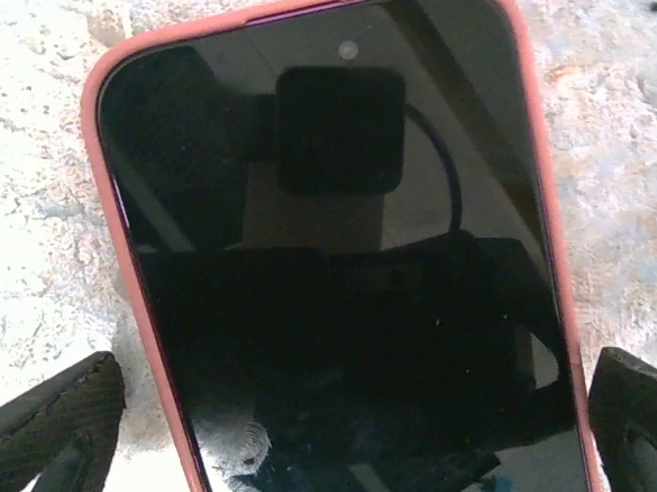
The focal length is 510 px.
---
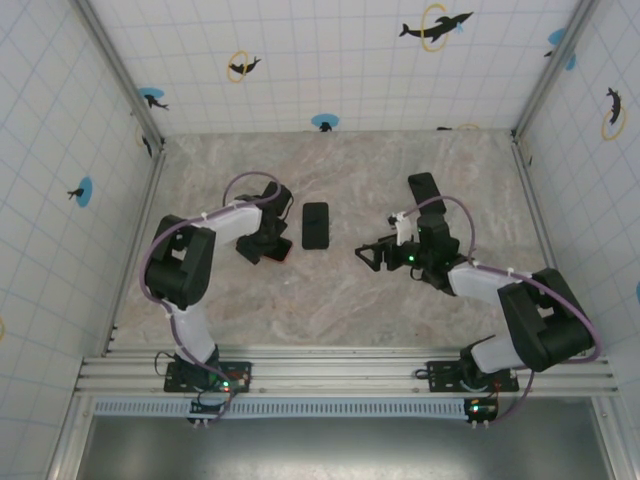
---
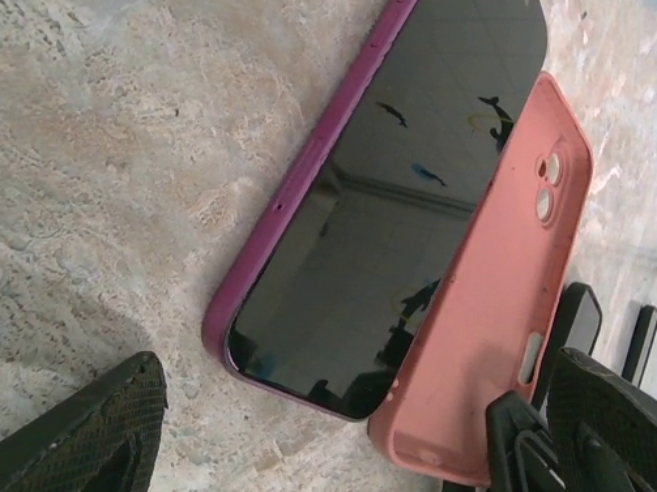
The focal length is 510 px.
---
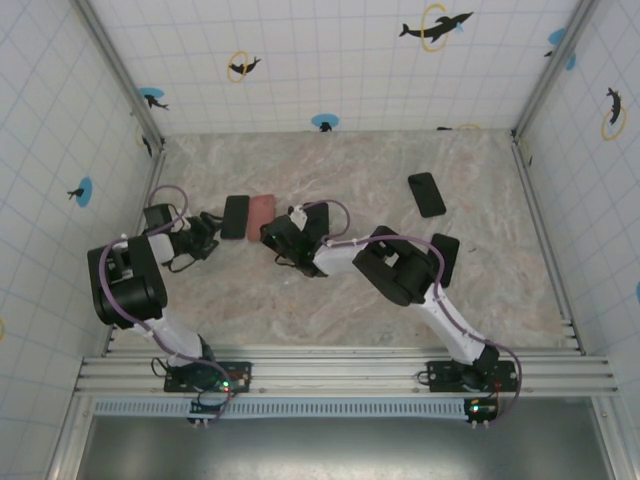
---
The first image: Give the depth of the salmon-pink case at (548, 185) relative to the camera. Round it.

4 in.

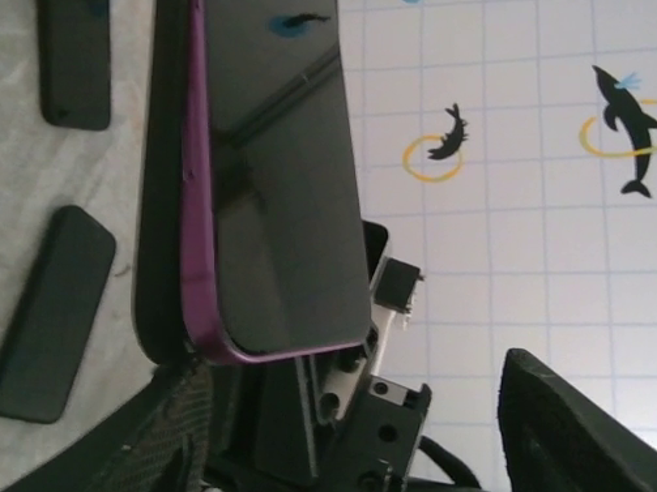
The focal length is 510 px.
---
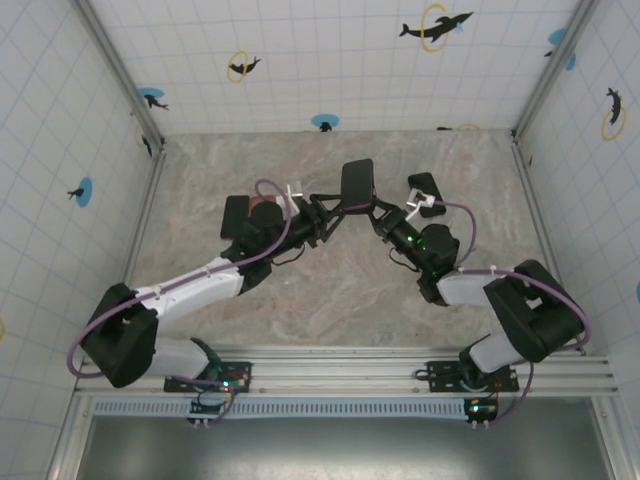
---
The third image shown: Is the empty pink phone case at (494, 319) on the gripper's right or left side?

Right.

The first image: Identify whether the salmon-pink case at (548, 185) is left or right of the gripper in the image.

Right.

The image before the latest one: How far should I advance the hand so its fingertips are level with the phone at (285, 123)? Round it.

2 in.

